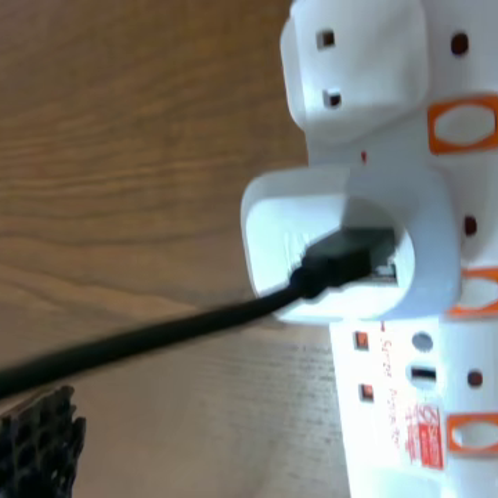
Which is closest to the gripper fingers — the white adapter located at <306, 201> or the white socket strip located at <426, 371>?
The white adapter.
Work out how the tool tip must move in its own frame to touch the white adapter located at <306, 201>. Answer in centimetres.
Right: 0.7 cm; up: 3.0 cm; forward: 5.0 cm.
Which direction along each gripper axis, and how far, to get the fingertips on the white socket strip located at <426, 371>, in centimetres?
Right: 5.2 cm; down: 3.6 cm; forward: 5.6 cm.
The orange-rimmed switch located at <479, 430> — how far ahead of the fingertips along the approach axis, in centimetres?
4.6 cm.
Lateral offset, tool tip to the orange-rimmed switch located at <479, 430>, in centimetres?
Right: 7.1 cm.
